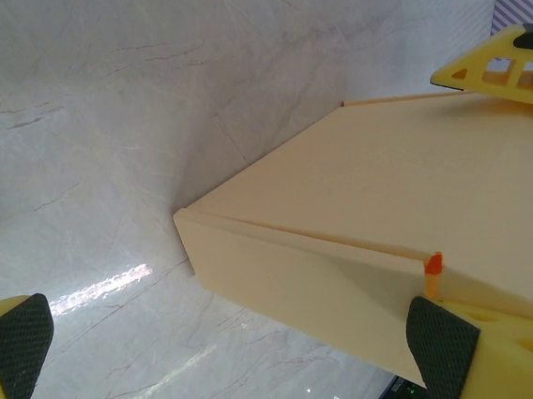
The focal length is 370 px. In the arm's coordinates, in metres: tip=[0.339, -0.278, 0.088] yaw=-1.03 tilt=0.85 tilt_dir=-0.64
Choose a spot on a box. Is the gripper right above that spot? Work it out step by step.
Box: at (355, 222)
Spot straight below the gripper: (99, 251)
Gap right in the picture ≈ 0.046 m
Gap up in the picture ≈ 0.017 m
Picture right, in the arm's axes = (cos(yaw), sin(yaw)) = (cos(-1.03), sin(-1.03)) = (0.515, -0.857)
Picture up, in the arm's axes = (-sin(yaw), cos(yaw)) = (0.857, 0.515)
Move = gap right × picture right + gap up × picture up = 0.046 × (0.515, -0.857) + 0.017 × (0.857, 0.515) = (0.038, -0.031) m
Target = tip + move = (0.339, -0.278) + (0.038, -0.031) = (0.377, -0.309) m
Length of the move = √(0.038² + (-0.031)²) = 0.049 m
Lined up (within 0.02 m)? 0.049 ≥ 0.02, so no
